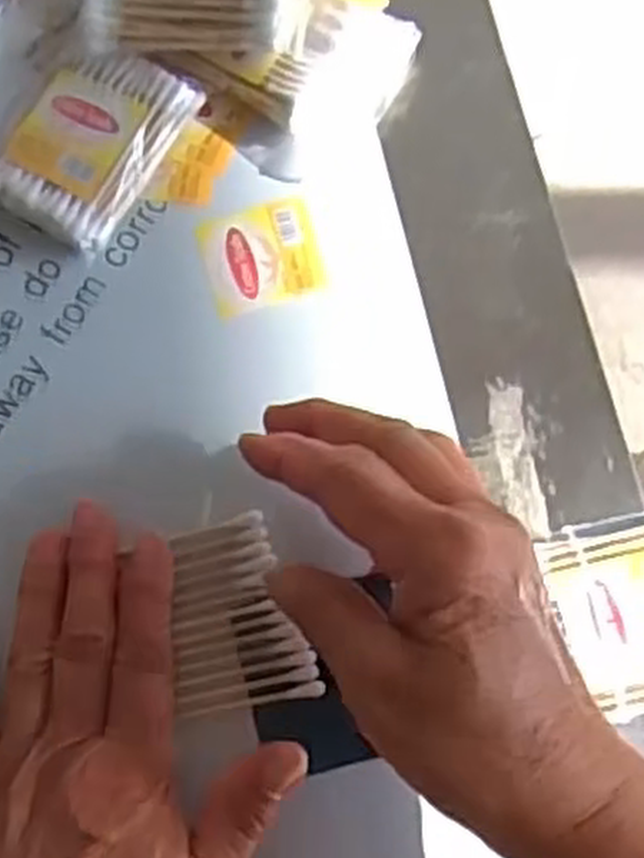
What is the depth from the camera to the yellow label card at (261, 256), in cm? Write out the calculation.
Edge pixels: (205, 269), (318, 238)
Real size across the view ≈ 4.4 cm
Size in the image = √((318 − 205)² + (269 − 238)²) = 117 px
Focal length ≈ 1040 px
Depth = focal length × real size ÷ size in the image = 1040 × 4.4 ÷ 117 = 39.1 cm
